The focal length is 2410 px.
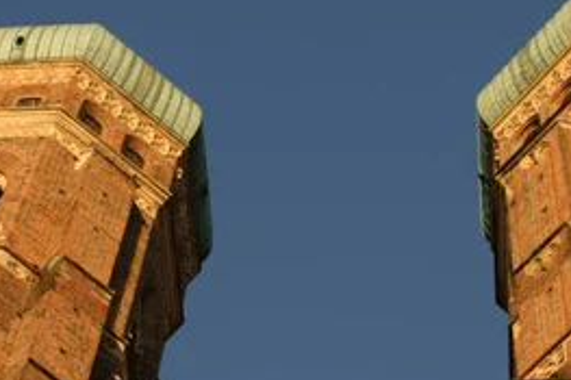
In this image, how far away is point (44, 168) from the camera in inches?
1712

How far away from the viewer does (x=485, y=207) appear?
50.2 metres

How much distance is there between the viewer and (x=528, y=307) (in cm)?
3908

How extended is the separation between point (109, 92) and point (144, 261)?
532 cm

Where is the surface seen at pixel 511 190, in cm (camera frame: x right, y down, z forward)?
(418, 0, 4456)

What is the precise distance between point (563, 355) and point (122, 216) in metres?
10.5

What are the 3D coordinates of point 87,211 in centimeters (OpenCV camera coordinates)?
(-349, 38, 4261)

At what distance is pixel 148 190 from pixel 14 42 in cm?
544

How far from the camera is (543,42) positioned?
1962 inches

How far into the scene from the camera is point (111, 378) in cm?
4041

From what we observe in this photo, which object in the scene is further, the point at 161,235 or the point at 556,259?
the point at 161,235

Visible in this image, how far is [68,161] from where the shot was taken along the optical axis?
44492mm

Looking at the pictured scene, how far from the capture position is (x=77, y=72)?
48437 millimetres

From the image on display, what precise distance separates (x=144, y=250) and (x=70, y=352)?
689 cm

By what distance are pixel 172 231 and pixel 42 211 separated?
6.85 metres

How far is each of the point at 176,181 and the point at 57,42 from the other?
13.0 ft

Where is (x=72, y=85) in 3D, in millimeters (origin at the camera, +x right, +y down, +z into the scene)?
(-4211, -2060, 47896)

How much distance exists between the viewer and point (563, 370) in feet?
116

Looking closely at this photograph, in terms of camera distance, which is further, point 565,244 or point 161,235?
point 161,235

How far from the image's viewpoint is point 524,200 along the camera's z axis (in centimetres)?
4352

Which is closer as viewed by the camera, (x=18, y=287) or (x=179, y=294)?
(x=18, y=287)
